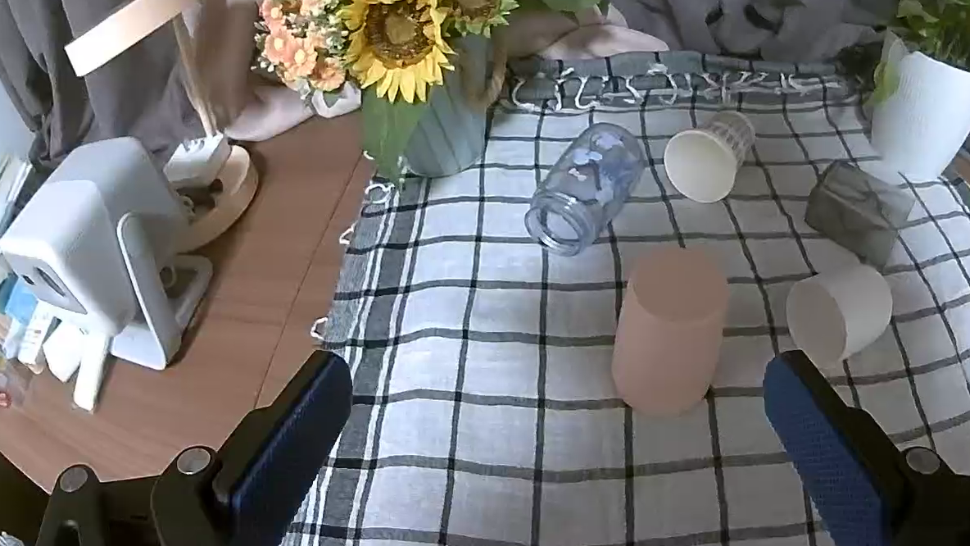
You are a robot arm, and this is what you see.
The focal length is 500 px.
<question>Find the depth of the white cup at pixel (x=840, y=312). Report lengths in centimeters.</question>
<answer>Looks like 29.8 cm.</answer>
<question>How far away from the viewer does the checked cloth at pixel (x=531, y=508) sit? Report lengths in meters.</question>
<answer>Depth: 0.282 m.</answer>
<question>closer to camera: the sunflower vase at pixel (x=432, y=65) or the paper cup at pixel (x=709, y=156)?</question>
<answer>Going with the sunflower vase.</answer>
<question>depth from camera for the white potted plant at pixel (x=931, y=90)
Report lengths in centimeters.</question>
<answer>Roughly 40.1 cm from the viewpoint.</answer>
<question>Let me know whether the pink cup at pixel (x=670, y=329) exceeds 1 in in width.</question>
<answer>Yes.</answer>
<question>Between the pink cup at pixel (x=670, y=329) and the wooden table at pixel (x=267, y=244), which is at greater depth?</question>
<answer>I think the wooden table.</answer>
